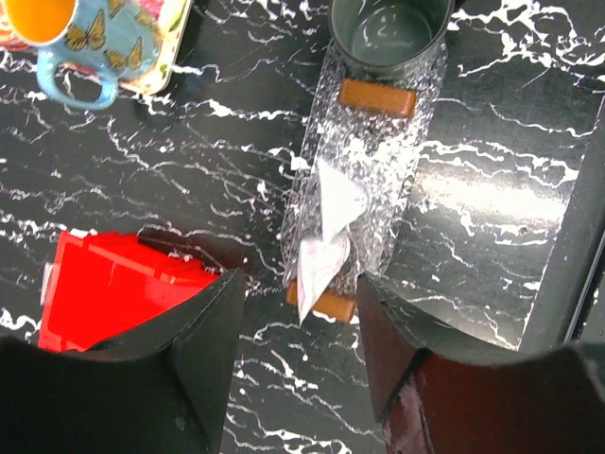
Q: Could you tell me how far to the left or right the blue butterfly mug is from the fingers?
(A) left: 18 centimetres
(B) right: 18 centimetres
A: (A) left: 18 centimetres
Q: How far left/right must the TCP travel to sit in line with the dark grey cup?
(A) left: 8 centimetres
(B) right: 8 centimetres
A: (B) right: 8 centimetres
Q: How far must the end effector move forward until its tips are level with the dark grey cup?
(A) 18 centimetres
(B) 28 centimetres
A: (B) 28 centimetres
